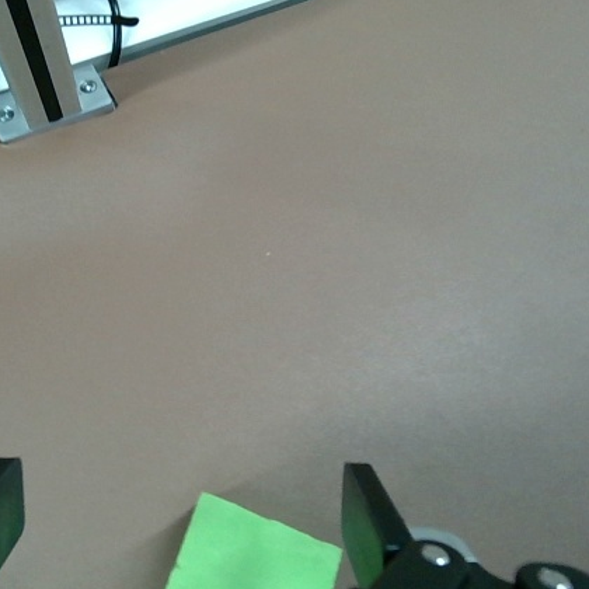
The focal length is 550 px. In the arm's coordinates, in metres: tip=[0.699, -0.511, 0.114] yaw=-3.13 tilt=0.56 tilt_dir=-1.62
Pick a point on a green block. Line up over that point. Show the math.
Green block: pixel (243, 563)
Spot straight below the gripper: (187, 507)
Offset right in the picture ≈ 0.021 m
Offset up in the picture ≈ -0.020 m
Picture right, in the arm's axes = (cos(yaw), sin(yaw)) = (cos(-3.13), sin(-3.13)) = (-1.000, -0.012)
Picture up, in the arm's axes = (-sin(yaw), cos(yaw)) = (0.012, -1.000)
Move = offset right × picture right + offset up × picture up = 0.021 × (-1.000, -0.012) + (-0.020) × (0.012, -1.000) = (-0.021, 0.020) m
Target = tip + move = (0.699, -0.511) + (-0.021, 0.020) = (0.678, -0.491) m
Length of the move = √((-0.021)² + 0.020²) = 0.029 m
Lined up before moving (within 0.02 m)? 0.029 ≥ 0.02, so no
